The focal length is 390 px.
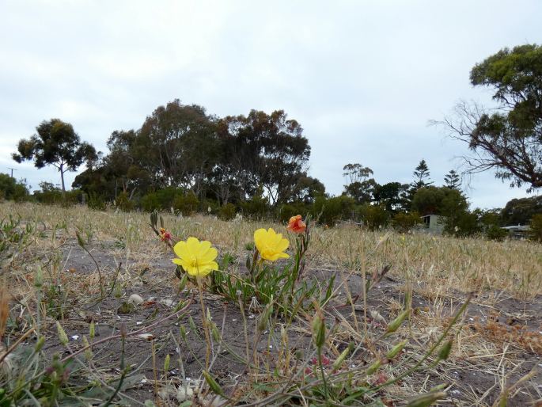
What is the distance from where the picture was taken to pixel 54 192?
13453 mm

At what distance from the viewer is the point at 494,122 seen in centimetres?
1697

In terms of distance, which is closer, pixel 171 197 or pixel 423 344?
pixel 423 344

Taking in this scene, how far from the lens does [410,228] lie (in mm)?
11109

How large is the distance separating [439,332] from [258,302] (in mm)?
725

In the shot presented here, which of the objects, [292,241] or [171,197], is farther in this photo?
[171,197]

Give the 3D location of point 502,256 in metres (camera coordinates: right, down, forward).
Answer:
(2.45, 0.57, 4.11)

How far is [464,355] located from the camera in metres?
1.31

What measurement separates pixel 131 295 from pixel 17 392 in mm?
968

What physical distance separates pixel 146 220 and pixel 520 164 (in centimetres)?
1670

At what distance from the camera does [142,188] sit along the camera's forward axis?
94.7 feet

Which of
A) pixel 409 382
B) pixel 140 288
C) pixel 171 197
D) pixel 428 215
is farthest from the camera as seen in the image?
pixel 428 215

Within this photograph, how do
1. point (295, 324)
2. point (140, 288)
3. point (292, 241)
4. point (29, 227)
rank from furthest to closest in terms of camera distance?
1. point (292, 241)
2. point (29, 227)
3. point (140, 288)
4. point (295, 324)

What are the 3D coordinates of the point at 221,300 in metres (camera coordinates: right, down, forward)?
(-0.22, 0.44, 1.76)

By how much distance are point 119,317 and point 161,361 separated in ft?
1.35

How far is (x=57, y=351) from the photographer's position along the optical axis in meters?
1.13

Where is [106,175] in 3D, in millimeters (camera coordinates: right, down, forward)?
(-12716, -2170, 29969)

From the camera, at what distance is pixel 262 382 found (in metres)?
0.99

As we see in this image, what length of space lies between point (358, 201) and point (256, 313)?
1395 inches

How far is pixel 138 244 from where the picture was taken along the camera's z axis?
3043mm

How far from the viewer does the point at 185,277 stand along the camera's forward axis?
1.15m

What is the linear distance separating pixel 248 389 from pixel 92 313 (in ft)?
2.69

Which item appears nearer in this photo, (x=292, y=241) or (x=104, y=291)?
(x=104, y=291)
